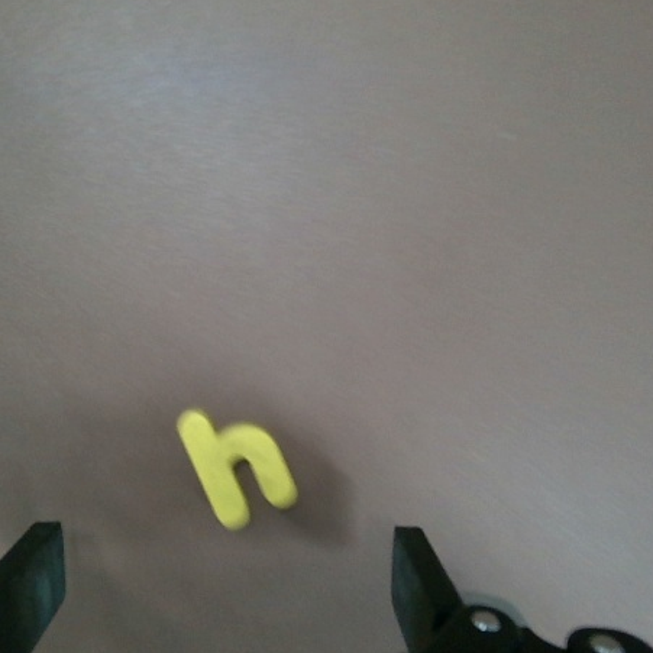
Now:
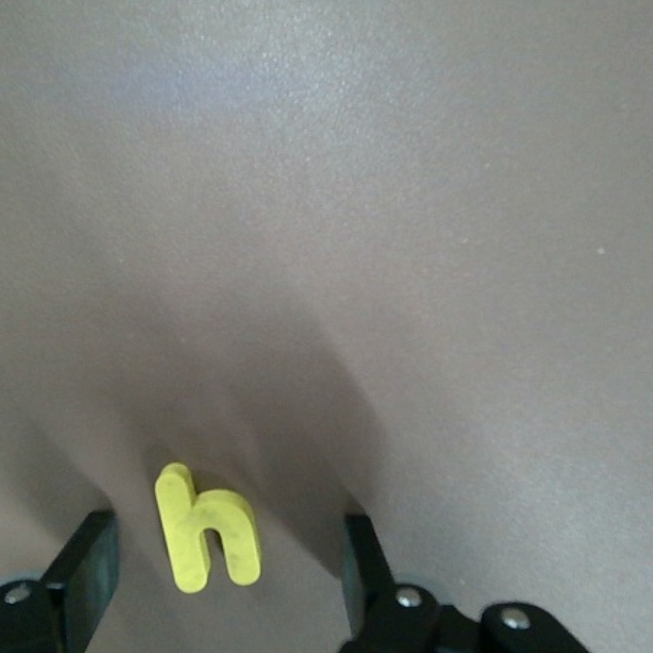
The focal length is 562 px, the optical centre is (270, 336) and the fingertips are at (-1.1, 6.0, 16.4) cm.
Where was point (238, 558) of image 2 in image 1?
[271, 480]
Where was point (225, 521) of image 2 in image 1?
[253, 449]
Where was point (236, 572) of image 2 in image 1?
[274, 497]
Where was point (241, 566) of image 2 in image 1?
[276, 488]
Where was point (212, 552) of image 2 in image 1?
[246, 484]
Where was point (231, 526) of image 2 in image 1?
[259, 452]
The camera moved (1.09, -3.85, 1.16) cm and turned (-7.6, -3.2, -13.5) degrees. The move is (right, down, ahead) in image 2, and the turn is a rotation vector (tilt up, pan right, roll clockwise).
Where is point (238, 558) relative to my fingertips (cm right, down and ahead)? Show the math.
Match in image 1: (271, 480)
Lens distortion: small
With the camera's turn undone = (271, 480) rotated by (7.6, 3.2, 13.5) degrees = (278, 403)
Shift in y = 403 − 558 = -155 px
Pixels from centre = 403 − 336 = 67 px
Depth = (focal length × move down − pixels from centre × move ahead) / shift = (562 × (-3.85) − 67 × 1.16) / (-155) = (-2163.7 − 77.72) / (-155) = -2241.42 / (-155) = 14.5 cm
Right of the camera = (x − centre x) × depth / focal length = (238 − 270) × 14.5 / 562 = -0.8 cm
Down from the camera = (y − centre y) × depth / focal length = (558 − 336) × 14.5 / 562 = 5.7 cm
Offset = (right, down, depth) − fingertips = (-0.8, 5.7, 14.5) − (-1.1, 6.0, 16.4) = (0.3, -0.3, -1.9) cm
Would the fingertips close on that exact spot? yes
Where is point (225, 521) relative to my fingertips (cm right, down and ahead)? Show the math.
Match in image 1: (253, 449)
Lens distortion: small
With the camera's turn undone = (253, 449) rotated by (7.6, 3.2, 13.5) degrees = (267, 370)
Shift in y = 370 − 521 = -151 px
Pixels from centre = 370 − 336 = 34 px
Depth = (focal length × move down − pixels from centre × move ahead) / shift = (562 × (-3.85) − 34 × 1.16) / (-151) = (-2163.7 − 39.44) / (-151) = -2203.14 / (-151) = 14.6 cm
Right of the camera = (x − centre x) × depth / focal length = (225 − 270) × 14.6 / 562 = -1.2 cm
Down from the camera = (y − centre y) × depth / focal length = (521 − 336) × 14.6 / 562 = 4.8 cm
Offset = (right, down, depth) − fingertips = (-1.2, 4.8, 14.6) − (-1.1, 6.0, 16.4) = (-0.1, -1.2, -1.8) cm
Would the fingertips close on that exact spot? maybe
